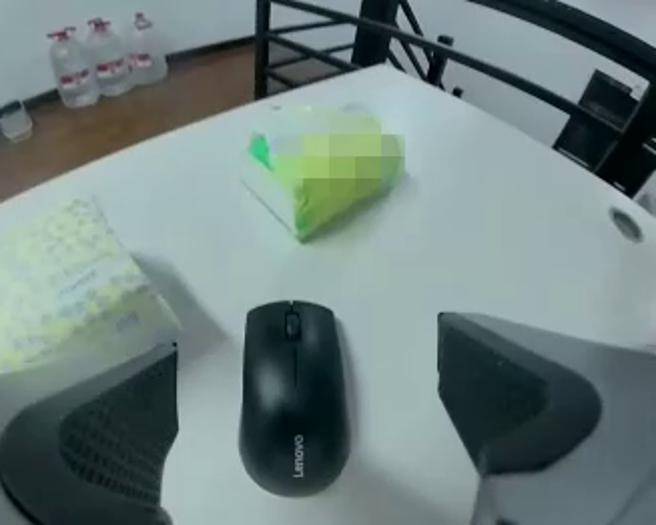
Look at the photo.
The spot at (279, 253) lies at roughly 9.7 in from the camera.
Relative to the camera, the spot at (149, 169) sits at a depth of 10.7 in.
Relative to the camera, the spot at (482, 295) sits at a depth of 10.0 in.
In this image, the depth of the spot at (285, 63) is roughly 50.3 in.
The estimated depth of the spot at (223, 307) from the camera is 8.3 in.
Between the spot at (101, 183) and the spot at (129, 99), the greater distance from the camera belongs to the spot at (129, 99).
